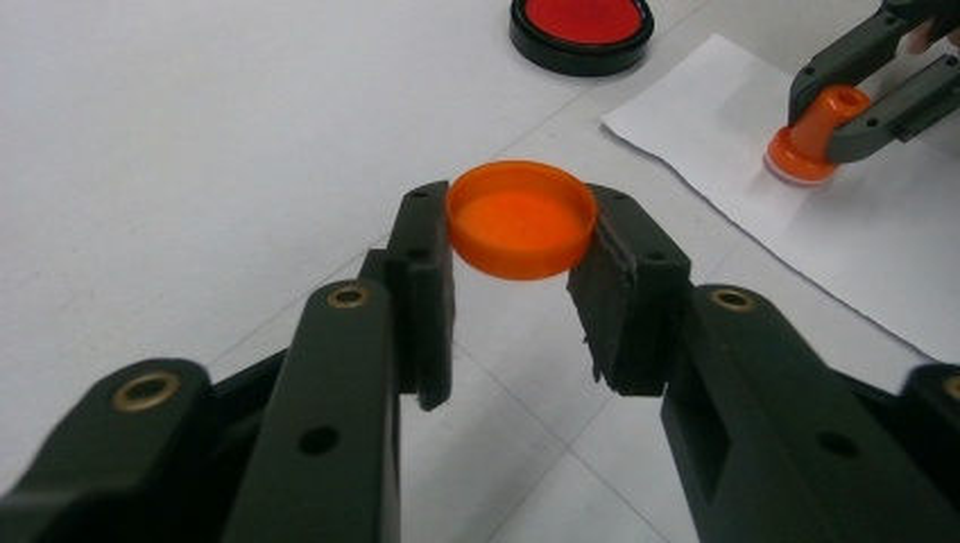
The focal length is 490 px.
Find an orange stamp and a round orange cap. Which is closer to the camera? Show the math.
Orange stamp: pixel (816, 136), depth ≈ 18.0 cm
Round orange cap: pixel (521, 211), depth ≈ 10.3 cm
Comparison: 10.3 < 18.0
Closer to the camera: round orange cap
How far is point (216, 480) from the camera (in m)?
0.06
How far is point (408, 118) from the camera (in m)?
0.21
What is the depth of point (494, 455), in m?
0.14
